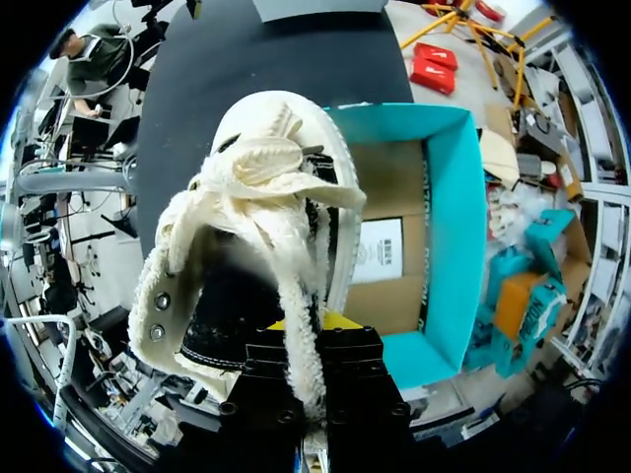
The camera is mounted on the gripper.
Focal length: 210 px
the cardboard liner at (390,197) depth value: 13.6 inches.
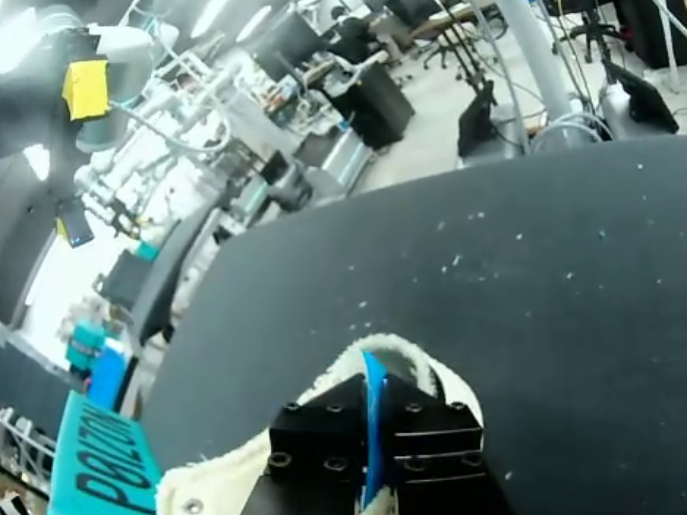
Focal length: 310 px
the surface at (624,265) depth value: 4.4 inches.
